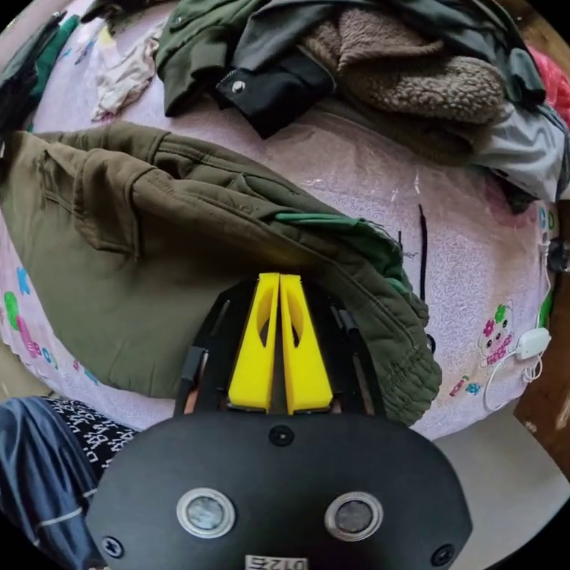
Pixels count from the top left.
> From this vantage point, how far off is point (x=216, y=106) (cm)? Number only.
21.3
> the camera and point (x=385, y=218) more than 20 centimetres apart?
Yes.
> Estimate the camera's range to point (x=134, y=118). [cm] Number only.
21.4
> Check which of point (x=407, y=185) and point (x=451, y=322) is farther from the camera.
point (x=451, y=322)
